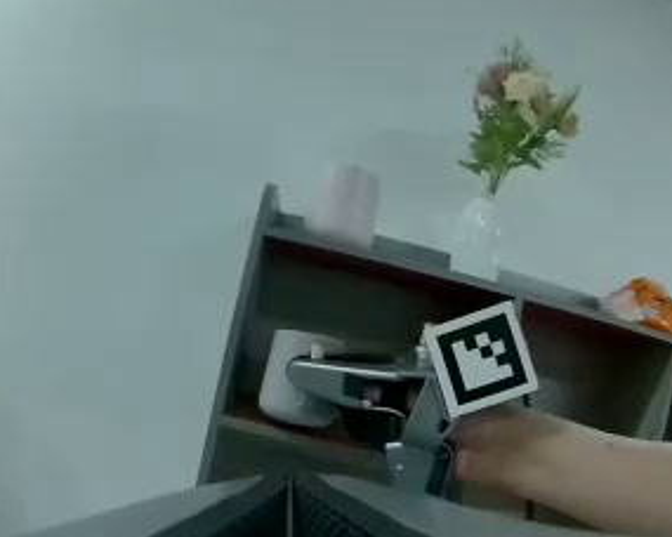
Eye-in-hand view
From the viewpoint of this photo, the spot at pixel [189, 349] is 498 mm away.
The range from the camera to the spot at pixel [12, 76] is 549 mm.
Of the spot at pixel [328, 118] and the spot at pixel [534, 12], the more distant from the viewpoint is the spot at pixel [534, 12].
Between the spot at pixel [97, 446] and the spot at pixel [534, 12], the distance is 1219 mm.
The camera is separated from the spot at pixel [109, 184] by 528 mm.
The vector from the spot at pixel [12, 76] to the spot at pixel [109, 184] has a length of 426 mm.
The camera sees the spot at pixel [97, 446] at a depth of 460 mm.
